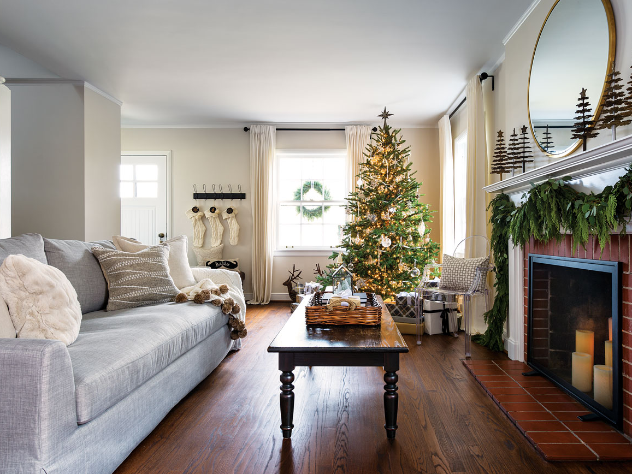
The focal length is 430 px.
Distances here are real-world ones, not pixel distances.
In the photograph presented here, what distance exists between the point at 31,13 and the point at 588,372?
4387mm

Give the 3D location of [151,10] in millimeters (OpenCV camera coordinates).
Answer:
(-1182, -1623, 3050)

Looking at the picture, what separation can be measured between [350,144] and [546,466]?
4.95 metres

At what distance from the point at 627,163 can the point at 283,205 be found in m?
4.98

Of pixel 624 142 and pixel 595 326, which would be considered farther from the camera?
pixel 595 326

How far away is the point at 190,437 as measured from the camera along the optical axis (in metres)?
2.02

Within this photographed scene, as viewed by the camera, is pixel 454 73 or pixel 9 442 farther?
pixel 454 73

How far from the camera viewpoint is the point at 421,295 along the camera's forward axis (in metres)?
3.95

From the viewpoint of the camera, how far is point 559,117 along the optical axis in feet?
8.58

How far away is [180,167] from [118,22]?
323 centimetres

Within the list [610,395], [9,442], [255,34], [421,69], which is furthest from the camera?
[421,69]

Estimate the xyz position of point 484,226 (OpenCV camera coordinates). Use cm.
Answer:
(157, -10, 399)

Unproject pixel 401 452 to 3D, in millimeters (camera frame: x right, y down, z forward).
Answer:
(379, 951, 1886)

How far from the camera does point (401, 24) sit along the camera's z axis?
3.23 meters

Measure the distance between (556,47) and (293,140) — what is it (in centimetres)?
409

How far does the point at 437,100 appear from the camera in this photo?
510 cm

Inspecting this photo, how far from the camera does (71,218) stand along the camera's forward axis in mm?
4586

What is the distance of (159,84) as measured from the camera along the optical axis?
15.1 ft

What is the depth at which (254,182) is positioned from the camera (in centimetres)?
616

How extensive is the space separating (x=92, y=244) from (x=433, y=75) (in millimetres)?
3487

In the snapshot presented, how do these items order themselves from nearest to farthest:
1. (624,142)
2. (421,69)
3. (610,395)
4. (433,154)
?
(624,142) → (610,395) → (421,69) → (433,154)

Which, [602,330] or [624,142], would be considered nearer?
[624,142]

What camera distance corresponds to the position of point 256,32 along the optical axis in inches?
133
